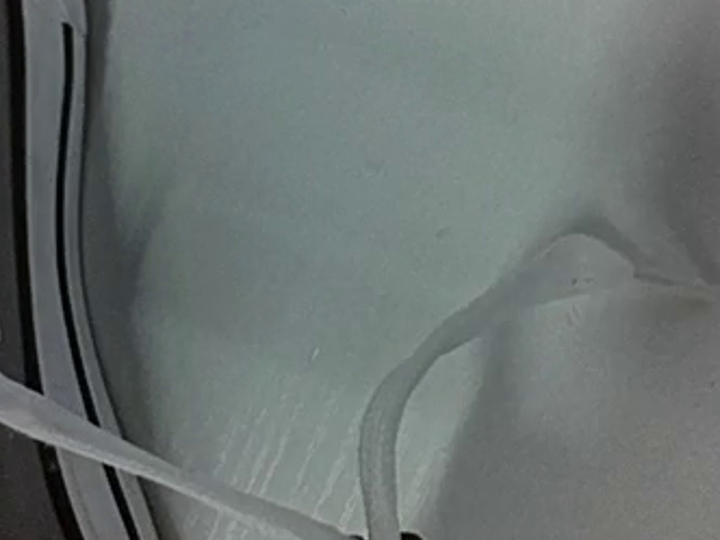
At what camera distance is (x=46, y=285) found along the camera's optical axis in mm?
152

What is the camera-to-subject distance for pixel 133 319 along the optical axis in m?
0.173

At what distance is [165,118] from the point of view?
180mm

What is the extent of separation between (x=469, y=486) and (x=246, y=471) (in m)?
0.048

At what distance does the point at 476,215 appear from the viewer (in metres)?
0.147

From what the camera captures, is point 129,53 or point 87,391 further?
point 129,53

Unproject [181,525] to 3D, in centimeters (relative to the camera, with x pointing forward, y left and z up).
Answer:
(15.9, 4.0, -5.8)

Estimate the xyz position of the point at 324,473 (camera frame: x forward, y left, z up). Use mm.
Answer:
(149, 7, -42)

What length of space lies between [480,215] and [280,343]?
5.0cm

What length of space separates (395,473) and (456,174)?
0.061m

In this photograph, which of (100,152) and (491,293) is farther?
(100,152)

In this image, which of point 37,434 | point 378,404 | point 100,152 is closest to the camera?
point 37,434

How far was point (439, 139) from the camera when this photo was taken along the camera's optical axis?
15.2 centimetres

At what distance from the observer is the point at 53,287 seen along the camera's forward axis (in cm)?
15.5

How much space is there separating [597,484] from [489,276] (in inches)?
1.78

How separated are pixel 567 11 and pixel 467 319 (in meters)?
0.068

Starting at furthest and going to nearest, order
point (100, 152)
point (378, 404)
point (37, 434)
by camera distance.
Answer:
point (100, 152) → point (378, 404) → point (37, 434)

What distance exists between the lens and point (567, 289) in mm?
138

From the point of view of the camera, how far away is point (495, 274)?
5.65 inches

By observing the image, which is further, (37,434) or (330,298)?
(330,298)

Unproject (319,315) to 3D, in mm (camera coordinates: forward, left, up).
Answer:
(156, 8, -10)

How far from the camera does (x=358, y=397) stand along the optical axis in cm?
14.9

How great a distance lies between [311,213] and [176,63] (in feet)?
0.191
